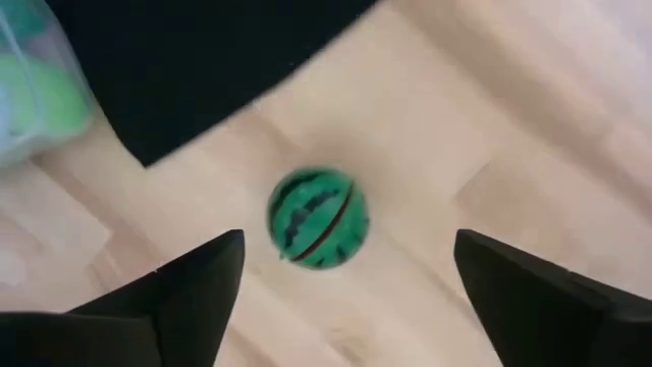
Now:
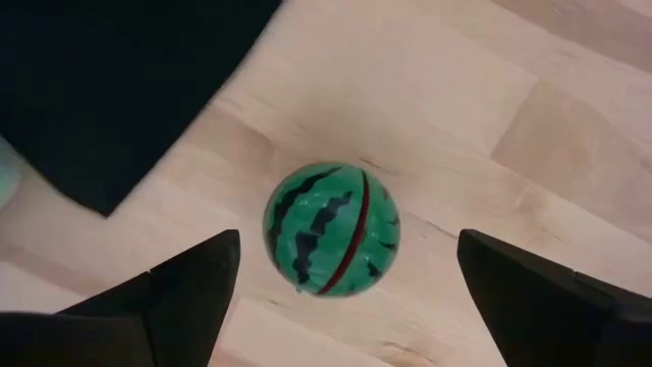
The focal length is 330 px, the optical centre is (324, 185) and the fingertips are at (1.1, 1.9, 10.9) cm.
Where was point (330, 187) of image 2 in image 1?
[324, 183]
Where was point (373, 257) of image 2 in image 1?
[342, 242]
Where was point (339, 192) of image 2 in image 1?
[330, 188]
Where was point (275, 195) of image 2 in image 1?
[284, 181]
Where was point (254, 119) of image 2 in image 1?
[283, 125]
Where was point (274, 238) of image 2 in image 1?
[275, 210]
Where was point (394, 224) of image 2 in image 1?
[364, 222]
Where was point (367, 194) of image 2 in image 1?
[349, 195]
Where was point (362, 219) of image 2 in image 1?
[341, 212]
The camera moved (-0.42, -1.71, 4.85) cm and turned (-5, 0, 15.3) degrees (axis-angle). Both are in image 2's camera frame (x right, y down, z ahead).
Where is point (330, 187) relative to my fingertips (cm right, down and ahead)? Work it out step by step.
In image 1: (324, 183)
Lens distortion: small
Corrected for the turn = (324, 183) rotated by (5, 0, -15.3) degrees = (320, 155)
Shift in y = 155 - 187 = -32 px
Pixels from centre = 155 - 185 = -30 px
Depth = (focal length * move down - pixels from centre * move ahead) / shift = (330 * (-1.71) - (-30) * 4.85) / (-32) = (-564.3 - (-145.5)) / (-32) = -418.8 / (-32) = 13.1 cm
Right of the camera = (x - centre x) * depth / focal length = (330 - 324) * 13.1 / 330 = 0.2 cm
Down from the camera = (y - centre y) * depth / focal length = (187 - 185) * 13.1 / 330 = 0.1 cm
Offset = (right, down, depth) - fingertips = (0.2, 0.1, 13.1) - (1.1, 1.9, 10.9) = (-0.9, -1.8, 2.2) cm
Between the fingers? no
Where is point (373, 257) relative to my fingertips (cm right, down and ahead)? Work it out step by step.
In image 1: (342, 242)
Lens distortion: small
Corrected for the turn = (342, 242) rotated by (5, 0, -15.3) degrees = (352, 206)
Shift in y = 206 - 257 = -51 px
Pixels from centre = 206 - 185 = 21 px
Depth = (focal length * move down - pixels from centre * move ahead) / shift = (330 * (-1.71) - 21 * 4.85) / (-51) = (-564.3 - 101.85) / (-51) = -666.15 / (-51) = 13.1 cm
Right of the camera = (x - centre x) * depth / focal length = (373 - 324) * 13.1 / 330 = 1.9 cm
Down from the camera = (y - centre y) * depth / focal length = (257 - 185) * 13.1 / 330 = 2.9 cm
Offset = (right, down, depth) - fingertips = (1.9, 2.9, 13.1) - (1.1, 1.9, 10.9) = (0.8, 1.0, 2.2) cm
Between the fingers? no
